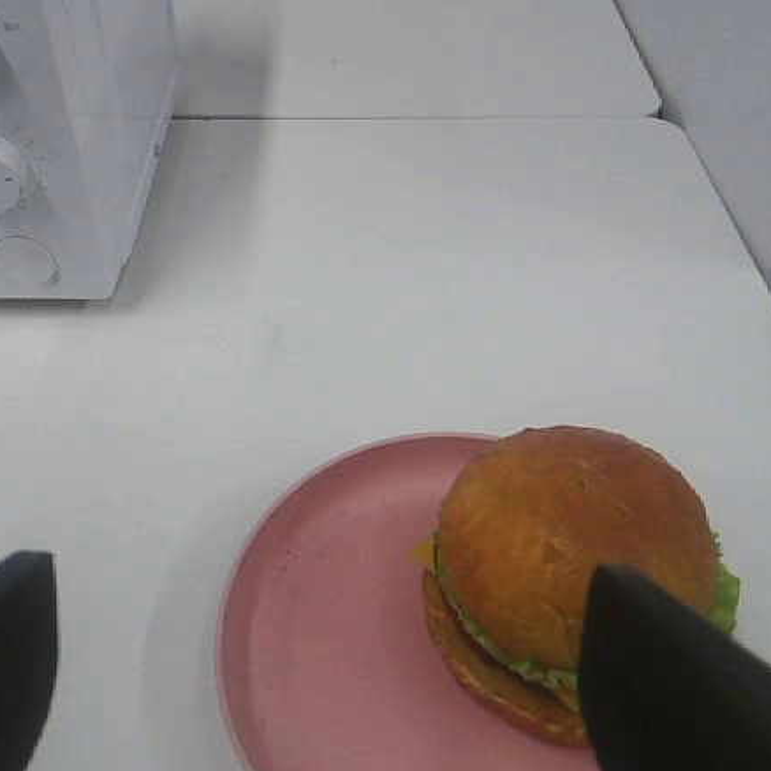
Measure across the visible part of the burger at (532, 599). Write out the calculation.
Actual size ≈ 11.4 cm
Endpoints: (449, 665), (685, 481)
Size in the image = √((685 − 449)² + (665 − 481)²) = 299 px
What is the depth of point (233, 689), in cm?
35.2
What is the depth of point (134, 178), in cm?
56.4
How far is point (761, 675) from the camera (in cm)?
9.2
